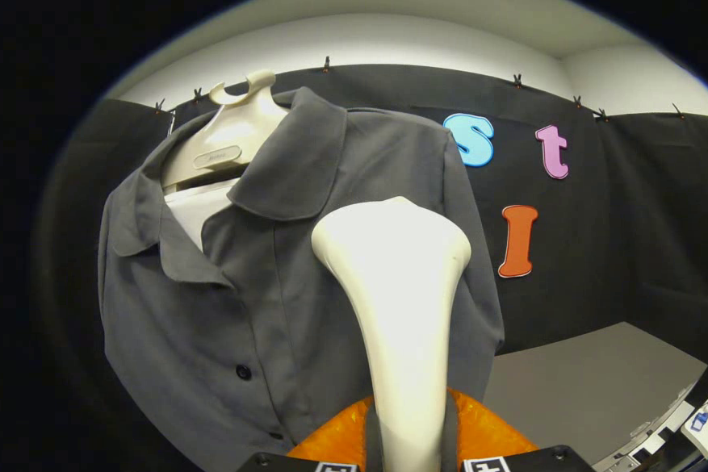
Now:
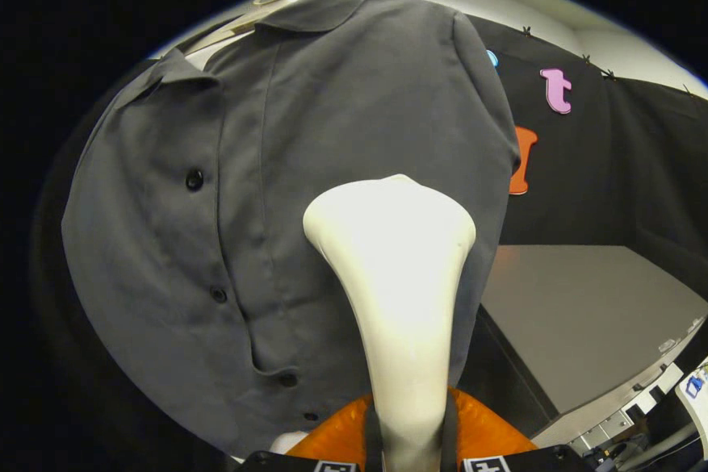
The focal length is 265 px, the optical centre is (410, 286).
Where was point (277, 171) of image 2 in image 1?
[307, 368]
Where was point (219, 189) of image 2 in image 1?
[261, 375]
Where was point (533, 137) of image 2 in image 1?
[533, 213]
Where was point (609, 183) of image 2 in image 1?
[610, 242]
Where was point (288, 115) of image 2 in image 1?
[305, 323]
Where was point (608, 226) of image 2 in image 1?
[613, 286]
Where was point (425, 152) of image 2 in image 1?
hidden
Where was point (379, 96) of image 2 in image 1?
hidden
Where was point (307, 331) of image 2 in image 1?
hidden
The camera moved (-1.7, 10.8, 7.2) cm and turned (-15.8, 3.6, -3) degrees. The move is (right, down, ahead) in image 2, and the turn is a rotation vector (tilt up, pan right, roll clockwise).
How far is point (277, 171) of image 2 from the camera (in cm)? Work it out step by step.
In image 1: (307, 368)
Lens distortion: too large to triangulate
Depth by eye ≈ 14.8 cm
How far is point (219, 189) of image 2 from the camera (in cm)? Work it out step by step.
In image 1: (261, 375)
Lens distortion: too large to triangulate
Depth by eye ≈ 13.9 cm
